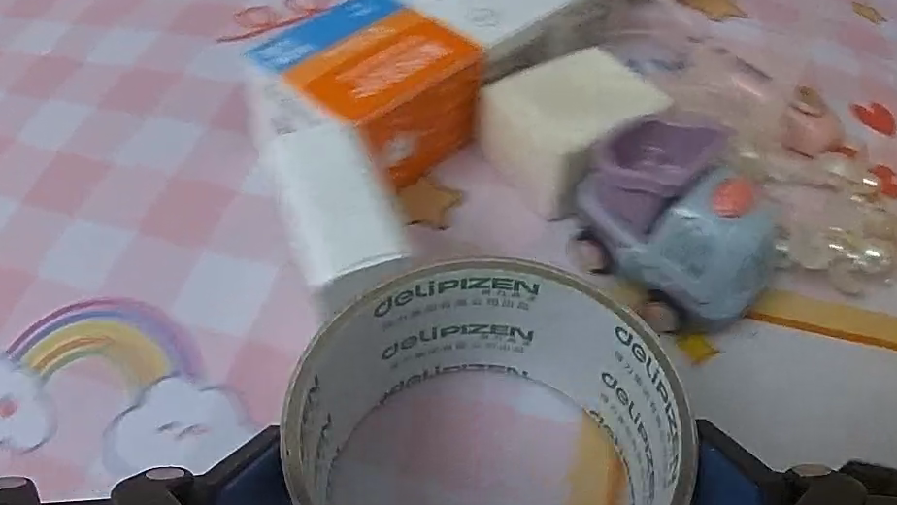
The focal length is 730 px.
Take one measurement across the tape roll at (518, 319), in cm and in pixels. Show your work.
Real span ≈ 7.6 cm
Opposite edges: (281, 444), (697, 444)
Apparent span = 697 − 281 = 416 px
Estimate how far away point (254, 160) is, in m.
0.241
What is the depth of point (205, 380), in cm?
18.9
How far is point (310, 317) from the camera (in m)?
0.206
